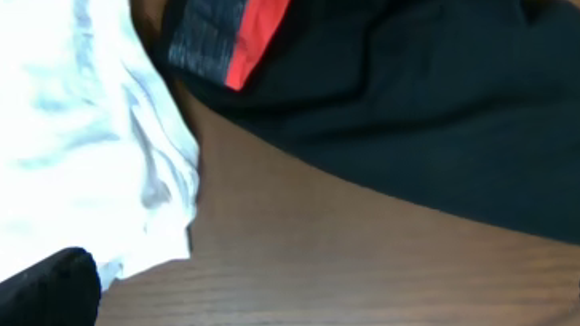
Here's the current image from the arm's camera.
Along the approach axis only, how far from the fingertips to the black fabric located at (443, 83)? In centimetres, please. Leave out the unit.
25.7
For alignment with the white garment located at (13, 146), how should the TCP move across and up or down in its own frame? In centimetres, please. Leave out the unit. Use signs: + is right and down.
(-16.3, 6.6)
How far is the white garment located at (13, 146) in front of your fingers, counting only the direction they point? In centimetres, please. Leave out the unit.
14.6
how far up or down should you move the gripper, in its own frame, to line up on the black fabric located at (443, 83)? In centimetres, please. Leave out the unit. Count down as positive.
8.4
